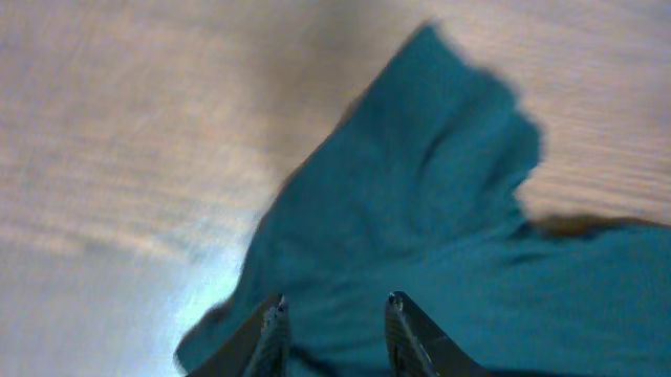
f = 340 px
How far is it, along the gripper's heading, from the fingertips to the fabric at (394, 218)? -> 12.5 centimetres.
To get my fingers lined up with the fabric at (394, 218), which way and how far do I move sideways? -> Right 3.8 centimetres.
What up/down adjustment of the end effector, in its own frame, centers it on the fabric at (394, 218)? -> Down 4.5 centimetres.
